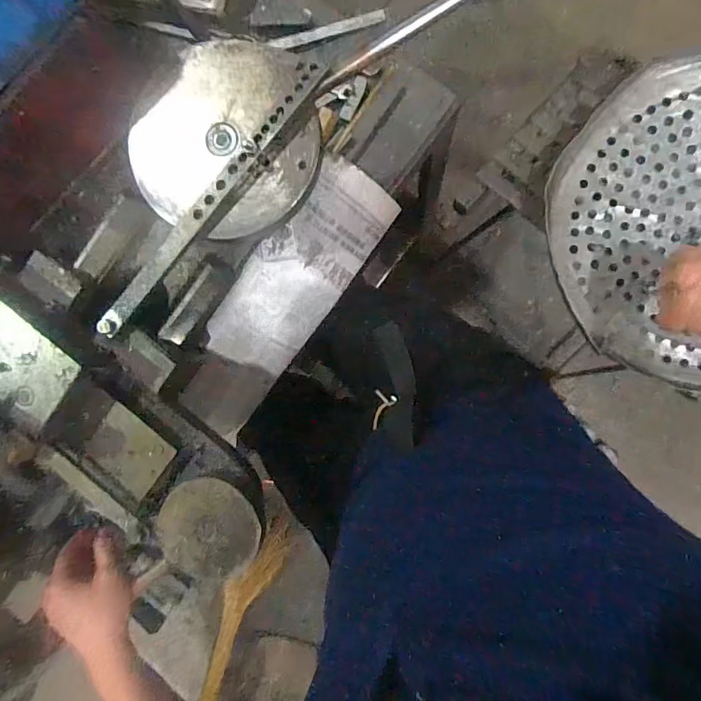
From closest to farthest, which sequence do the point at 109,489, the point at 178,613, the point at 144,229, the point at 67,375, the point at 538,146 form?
1. the point at 67,375
2. the point at 109,489
3. the point at 144,229
4. the point at 538,146
5. the point at 178,613

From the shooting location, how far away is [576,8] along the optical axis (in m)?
1.275

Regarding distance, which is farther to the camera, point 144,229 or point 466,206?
point 466,206

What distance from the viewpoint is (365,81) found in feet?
1.838

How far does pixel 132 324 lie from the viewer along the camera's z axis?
1.506 ft

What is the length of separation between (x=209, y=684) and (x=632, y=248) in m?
1.577

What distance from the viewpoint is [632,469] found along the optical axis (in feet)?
3.983

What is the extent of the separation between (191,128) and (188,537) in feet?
1.313

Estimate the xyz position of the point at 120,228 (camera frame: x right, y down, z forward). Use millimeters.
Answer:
(-248, -132, 489)

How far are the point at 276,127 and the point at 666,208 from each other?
467 millimetres

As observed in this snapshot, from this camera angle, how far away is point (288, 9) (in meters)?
0.576

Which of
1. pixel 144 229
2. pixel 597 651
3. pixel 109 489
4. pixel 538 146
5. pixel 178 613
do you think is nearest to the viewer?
pixel 597 651

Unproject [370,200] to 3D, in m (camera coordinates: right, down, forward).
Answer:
(0.024, -0.184, 0.557)

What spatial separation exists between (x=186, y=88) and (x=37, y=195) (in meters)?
0.267

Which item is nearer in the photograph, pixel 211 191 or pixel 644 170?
pixel 211 191

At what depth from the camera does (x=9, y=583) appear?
1.616 ft

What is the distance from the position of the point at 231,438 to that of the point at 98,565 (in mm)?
216

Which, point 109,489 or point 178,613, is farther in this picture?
point 178,613

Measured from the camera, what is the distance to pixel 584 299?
554mm

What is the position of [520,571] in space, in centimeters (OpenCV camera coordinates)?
(15.6, 20.3, 41.6)

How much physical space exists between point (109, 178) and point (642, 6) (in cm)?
150.2

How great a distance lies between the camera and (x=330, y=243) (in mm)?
557

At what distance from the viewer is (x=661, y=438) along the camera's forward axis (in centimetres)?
119.1
